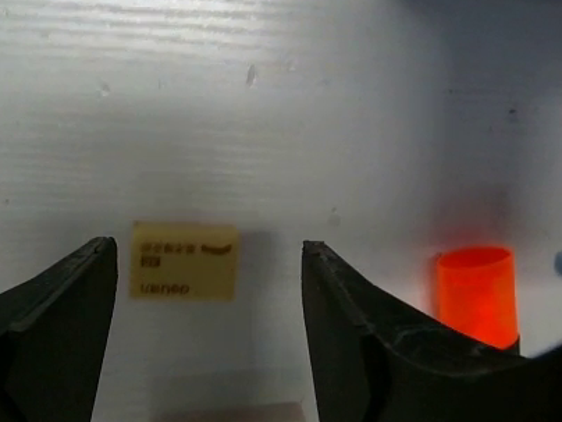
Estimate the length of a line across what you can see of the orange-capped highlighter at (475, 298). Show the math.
Actual size: about 2.5 cm
Edge pixels: (436, 301), (513, 296)
Size in the image = sqrt((513 - 436)^2 + (301 - 296)^2) = 77 px
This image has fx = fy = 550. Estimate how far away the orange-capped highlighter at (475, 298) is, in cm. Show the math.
Distance = focal length * actual size / size in the image = 550 * 2.5 / 77 = 17.9 cm
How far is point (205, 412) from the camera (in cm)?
19.0
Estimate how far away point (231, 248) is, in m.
0.17
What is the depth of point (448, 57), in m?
0.18
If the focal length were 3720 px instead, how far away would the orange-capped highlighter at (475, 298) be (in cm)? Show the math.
Distance = focal length * actual size / size in the image = 3720 * 2.5 / 77 = 120.8 cm
